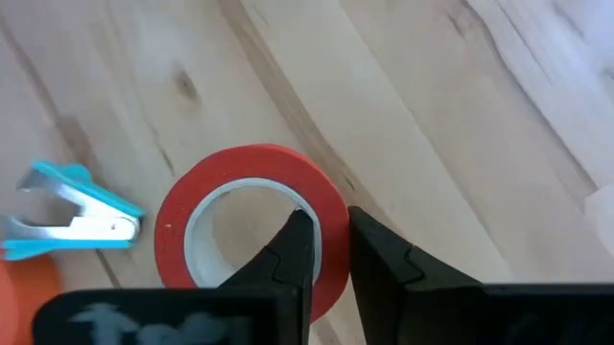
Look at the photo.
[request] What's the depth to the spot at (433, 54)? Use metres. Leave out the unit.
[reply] 0.161
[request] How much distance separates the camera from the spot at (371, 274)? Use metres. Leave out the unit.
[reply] 0.078
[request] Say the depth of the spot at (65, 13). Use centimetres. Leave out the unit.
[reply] 17.3
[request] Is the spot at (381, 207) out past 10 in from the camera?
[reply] Nope
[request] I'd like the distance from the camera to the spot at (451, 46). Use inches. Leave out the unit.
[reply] 6.3
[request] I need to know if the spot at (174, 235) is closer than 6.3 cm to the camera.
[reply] Nope
